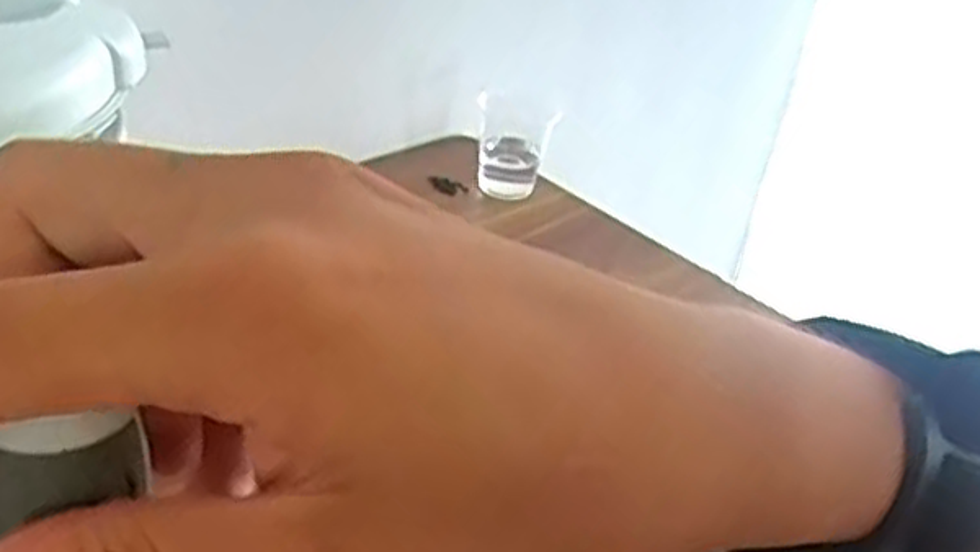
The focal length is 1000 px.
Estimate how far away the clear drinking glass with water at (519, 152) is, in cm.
87.4
